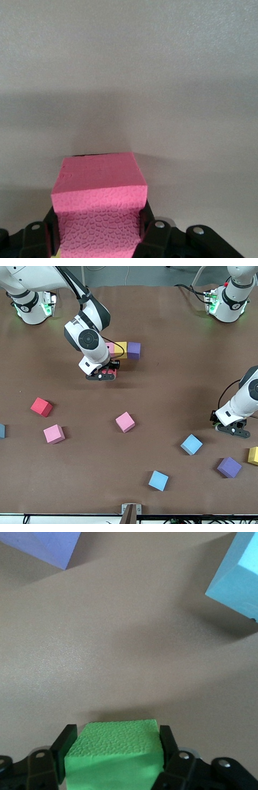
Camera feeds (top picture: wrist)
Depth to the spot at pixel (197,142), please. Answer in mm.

Looks like 178 mm.

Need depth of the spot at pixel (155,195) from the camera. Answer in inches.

The camera is 7.6 in from the spot at pixel (155,195).

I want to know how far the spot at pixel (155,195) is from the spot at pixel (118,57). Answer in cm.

Straight line: 12.5 cm.

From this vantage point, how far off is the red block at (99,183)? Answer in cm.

It's 12.9 cm away.

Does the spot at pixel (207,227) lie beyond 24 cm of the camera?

No.

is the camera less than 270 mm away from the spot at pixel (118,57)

Yes.

